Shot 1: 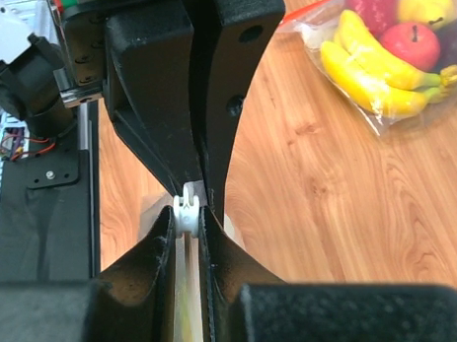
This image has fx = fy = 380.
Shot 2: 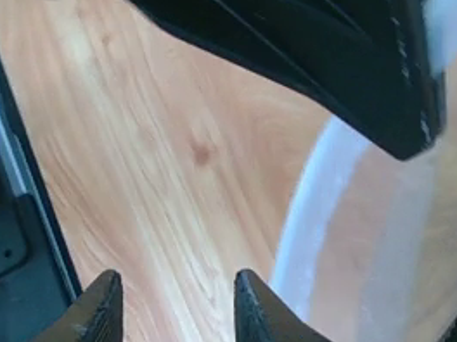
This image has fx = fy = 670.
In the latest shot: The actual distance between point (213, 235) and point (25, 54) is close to 23cm.
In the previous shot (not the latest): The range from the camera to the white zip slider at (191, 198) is 15cm.
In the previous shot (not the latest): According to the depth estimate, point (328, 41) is 54cm from the camera.
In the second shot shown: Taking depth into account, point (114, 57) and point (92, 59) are 2cm apart.
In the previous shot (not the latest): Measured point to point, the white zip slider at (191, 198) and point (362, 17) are 50cm apart.
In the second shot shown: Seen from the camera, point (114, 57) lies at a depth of 51cm.
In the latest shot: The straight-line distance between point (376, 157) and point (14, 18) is 45cm.
